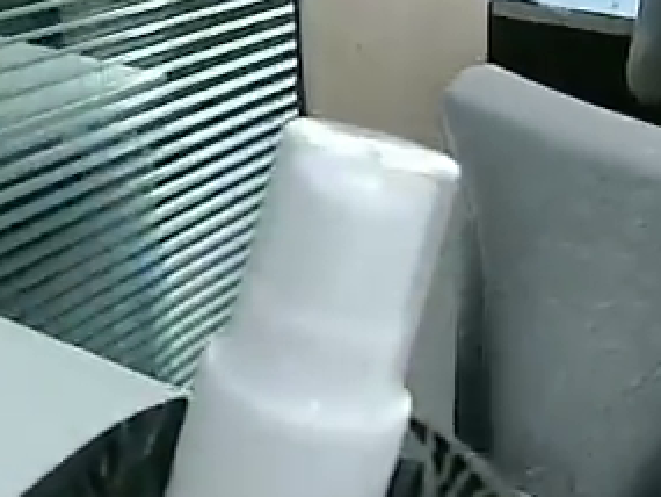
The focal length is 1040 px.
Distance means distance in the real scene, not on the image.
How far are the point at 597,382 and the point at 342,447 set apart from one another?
1.275 feet

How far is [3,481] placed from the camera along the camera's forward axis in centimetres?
51.6

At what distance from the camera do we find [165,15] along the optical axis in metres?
1.017

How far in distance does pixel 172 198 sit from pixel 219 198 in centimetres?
7.6

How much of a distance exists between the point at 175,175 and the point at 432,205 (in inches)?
38.11

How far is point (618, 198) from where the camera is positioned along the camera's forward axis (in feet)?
1.463

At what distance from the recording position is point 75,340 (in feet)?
3.264

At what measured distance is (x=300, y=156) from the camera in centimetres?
11.5

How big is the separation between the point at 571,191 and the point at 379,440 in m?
0.360

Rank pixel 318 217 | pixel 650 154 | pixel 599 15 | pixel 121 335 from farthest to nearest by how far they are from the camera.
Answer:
pixel 599 15, pixel 121 335, pixel 650 154, pixel 318 217

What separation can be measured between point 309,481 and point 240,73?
1037 mm

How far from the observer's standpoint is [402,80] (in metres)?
1.257

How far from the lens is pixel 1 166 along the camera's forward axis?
878mm

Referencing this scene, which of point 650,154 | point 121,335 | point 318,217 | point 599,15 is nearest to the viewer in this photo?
point 318,217

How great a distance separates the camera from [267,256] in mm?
117

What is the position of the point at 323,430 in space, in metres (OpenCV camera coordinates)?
(-0.001, 0.020, 0.114)

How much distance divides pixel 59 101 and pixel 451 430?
521 mm

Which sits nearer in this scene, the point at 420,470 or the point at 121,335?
the point at 420,470

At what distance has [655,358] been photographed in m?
0.458

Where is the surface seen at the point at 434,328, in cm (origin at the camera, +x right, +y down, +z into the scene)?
(5.3, 4.1, 53.1)

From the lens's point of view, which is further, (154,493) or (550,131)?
(550,131)

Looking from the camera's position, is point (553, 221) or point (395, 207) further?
point (553, 221)

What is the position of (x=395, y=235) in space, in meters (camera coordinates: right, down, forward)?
(0.007, -0.001, 0.114)
